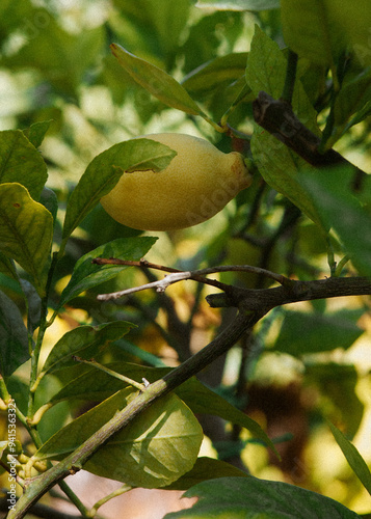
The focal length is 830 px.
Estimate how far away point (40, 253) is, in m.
0.518
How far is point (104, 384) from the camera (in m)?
0.547
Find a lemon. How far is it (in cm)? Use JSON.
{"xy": [178, 187], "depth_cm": 53.8}
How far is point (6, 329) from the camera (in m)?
0.564
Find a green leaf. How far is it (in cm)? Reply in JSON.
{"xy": [185, 391], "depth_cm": 55.2}
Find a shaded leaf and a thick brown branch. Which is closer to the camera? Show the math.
Shaded leaf: pixel (135, 442), depth ≈ 50.6 cm
Thick brown branch: pixel (293, 132), depth ≈ 44.8 cm
Compare the depths: 44.8 < 50.6
Answer: thick brown branch
